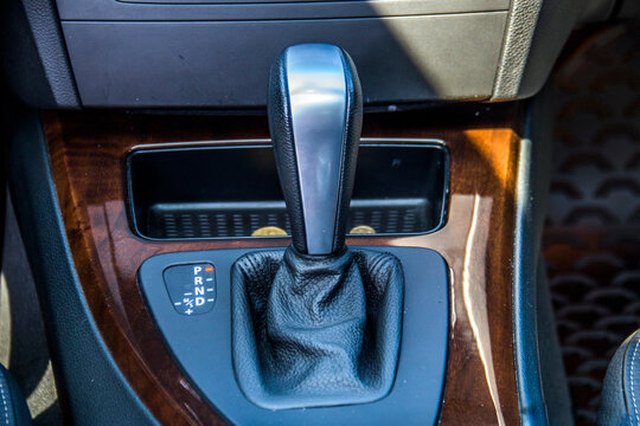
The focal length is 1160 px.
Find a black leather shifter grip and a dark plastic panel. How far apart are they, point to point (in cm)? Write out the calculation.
Black leather shifter grip: pixel (315, 141), depth ≈ 53.0 cm
Dark plastic panel: pixel (258, 44), depth ≈ 61.0 cm
Gap in the image plane ≈ 6.4 cm
Depth gap = 61.0 - 53.0 = 8.0 cm
Straight-line distance = √(gap in the image plane² + depth gap²) = √(6.4² + 8.0²) = 10.2 cm
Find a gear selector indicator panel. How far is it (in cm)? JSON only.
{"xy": [191, 288], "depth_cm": 60.2}
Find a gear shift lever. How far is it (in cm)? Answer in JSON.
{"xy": [317, 278], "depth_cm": 56.6}
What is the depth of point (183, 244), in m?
0.622
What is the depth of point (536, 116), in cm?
68.7
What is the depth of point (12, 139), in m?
0.690
